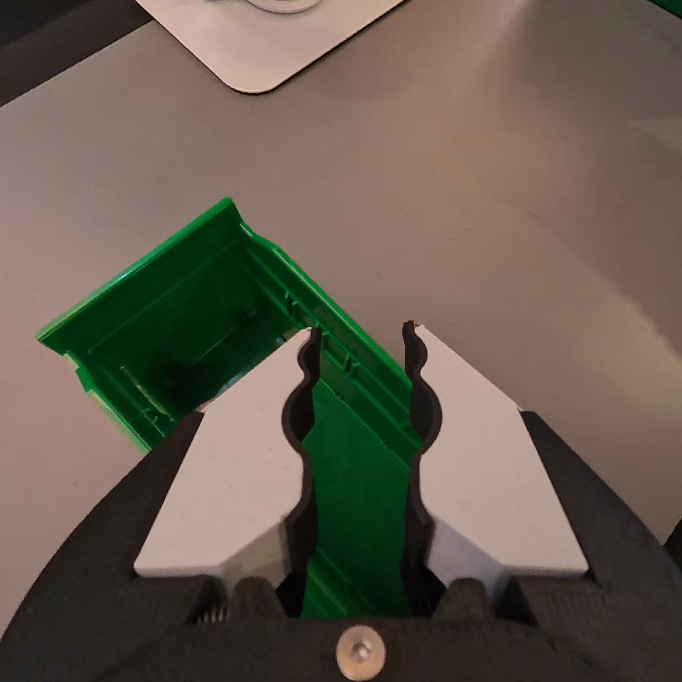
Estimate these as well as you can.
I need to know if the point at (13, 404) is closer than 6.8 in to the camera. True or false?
false
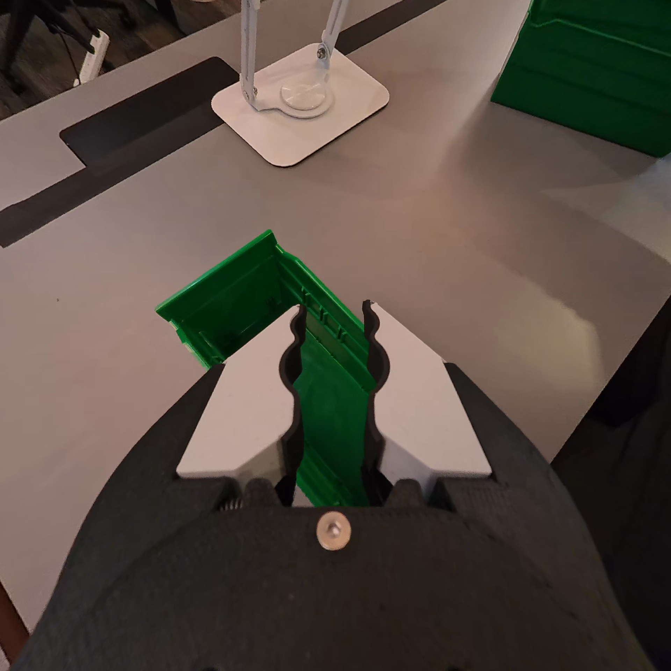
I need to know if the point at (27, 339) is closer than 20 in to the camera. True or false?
true
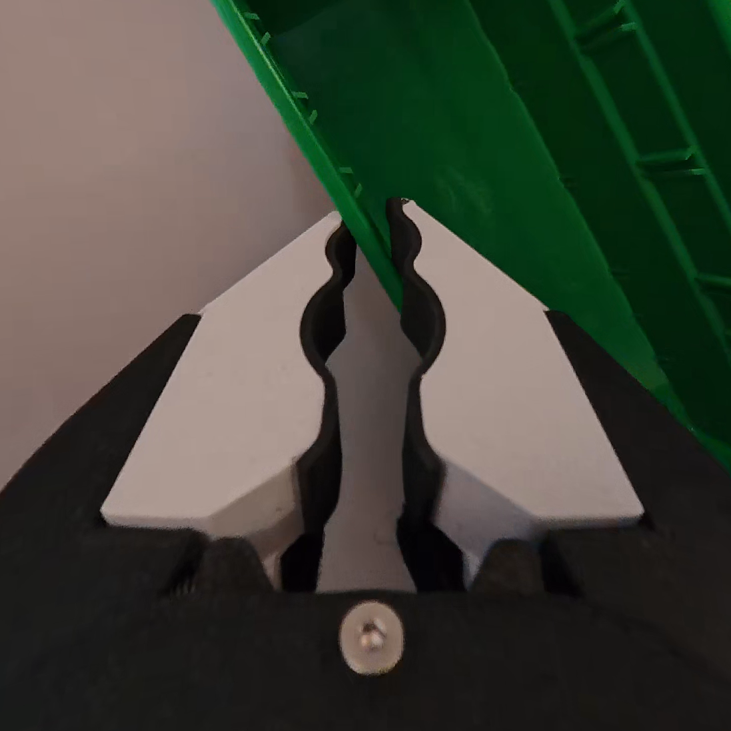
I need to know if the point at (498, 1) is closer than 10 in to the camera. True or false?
true
